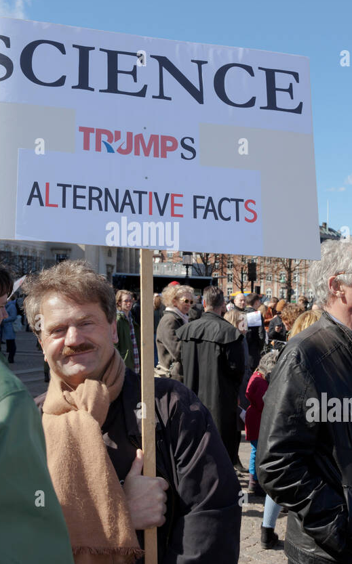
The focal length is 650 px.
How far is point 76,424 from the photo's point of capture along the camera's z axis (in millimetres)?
1921

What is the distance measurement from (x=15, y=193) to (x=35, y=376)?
1317cm

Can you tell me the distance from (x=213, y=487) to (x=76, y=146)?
3.98ft

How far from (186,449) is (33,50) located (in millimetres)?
1433

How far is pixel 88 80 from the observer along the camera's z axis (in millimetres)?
2263

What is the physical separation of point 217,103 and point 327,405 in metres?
1.25

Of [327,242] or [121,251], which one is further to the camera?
[121,251]

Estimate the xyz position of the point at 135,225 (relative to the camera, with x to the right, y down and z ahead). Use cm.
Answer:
(-14, -20, 225)

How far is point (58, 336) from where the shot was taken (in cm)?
214

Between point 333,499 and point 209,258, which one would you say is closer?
point 333,499

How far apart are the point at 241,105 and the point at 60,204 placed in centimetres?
81

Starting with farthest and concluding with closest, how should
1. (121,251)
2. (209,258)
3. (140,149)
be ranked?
(121,251) → (209,258) → (140,149)

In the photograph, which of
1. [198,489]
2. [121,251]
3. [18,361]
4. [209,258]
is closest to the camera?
[198,489]

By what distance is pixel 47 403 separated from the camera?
207cm

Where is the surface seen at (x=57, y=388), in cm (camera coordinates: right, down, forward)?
(-39, 35, 211)

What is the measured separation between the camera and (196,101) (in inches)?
94.4

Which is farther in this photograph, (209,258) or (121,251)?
(121,251)

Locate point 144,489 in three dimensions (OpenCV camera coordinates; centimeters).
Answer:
(-9, 62, 193)

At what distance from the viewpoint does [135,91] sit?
233 cm

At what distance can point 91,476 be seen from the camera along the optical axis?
73.7 inches

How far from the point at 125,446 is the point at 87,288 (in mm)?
531

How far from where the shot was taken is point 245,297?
424 inches

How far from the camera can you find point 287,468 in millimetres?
2566
